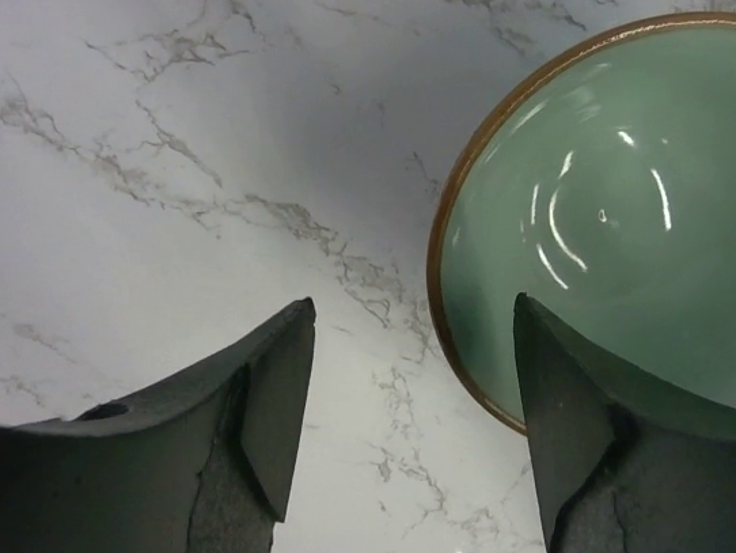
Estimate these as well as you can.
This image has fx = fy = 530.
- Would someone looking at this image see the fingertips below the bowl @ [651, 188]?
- yes
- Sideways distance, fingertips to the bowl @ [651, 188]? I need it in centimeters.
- right: 7.0 cm
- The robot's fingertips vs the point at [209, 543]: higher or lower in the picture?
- higher
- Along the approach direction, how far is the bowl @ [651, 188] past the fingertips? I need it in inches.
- 1.2 in
